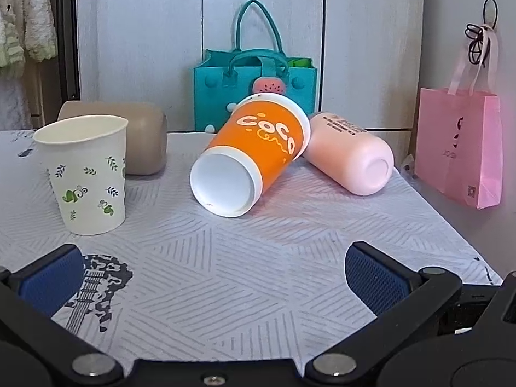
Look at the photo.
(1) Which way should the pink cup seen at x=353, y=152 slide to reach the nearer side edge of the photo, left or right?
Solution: right
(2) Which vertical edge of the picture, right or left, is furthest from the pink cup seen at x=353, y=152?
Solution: left
